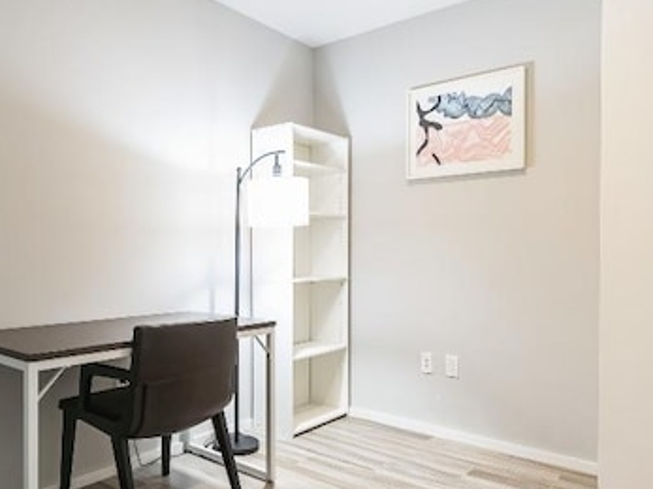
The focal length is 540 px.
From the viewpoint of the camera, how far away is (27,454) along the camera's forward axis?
1.53 m

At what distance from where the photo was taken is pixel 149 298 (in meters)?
2.61

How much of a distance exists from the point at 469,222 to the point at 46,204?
2237mm

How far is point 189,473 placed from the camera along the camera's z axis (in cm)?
252

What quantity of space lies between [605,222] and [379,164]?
1356 mm

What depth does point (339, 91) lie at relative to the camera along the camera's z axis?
3.68 m

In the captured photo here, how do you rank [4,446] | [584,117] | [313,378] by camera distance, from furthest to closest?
[313,378] > [584,117] > [4,446]

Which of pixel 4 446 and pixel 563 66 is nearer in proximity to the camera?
pixel 4 446

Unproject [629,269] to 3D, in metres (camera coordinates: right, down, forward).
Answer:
(1.17, 0.10, 2.44)

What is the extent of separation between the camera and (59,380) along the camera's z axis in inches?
86.4

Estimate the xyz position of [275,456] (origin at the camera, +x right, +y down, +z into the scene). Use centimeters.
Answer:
(-26, 102, 261)

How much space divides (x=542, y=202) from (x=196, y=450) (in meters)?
2.19

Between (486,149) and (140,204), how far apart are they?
1.88 meters

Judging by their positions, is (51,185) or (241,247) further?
(241,247)

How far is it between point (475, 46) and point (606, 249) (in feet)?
4.49

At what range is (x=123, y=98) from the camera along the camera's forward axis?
8.04 feet

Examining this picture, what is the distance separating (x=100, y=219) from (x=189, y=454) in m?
1.32

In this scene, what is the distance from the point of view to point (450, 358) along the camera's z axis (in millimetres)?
3264

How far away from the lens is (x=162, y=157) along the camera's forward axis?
8.72 ft

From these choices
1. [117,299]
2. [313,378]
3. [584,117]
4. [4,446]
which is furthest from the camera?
[313,378]

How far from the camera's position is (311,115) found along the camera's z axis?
379 centimetres

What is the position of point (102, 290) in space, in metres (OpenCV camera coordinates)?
(-1.04, 0.22, 2.36)
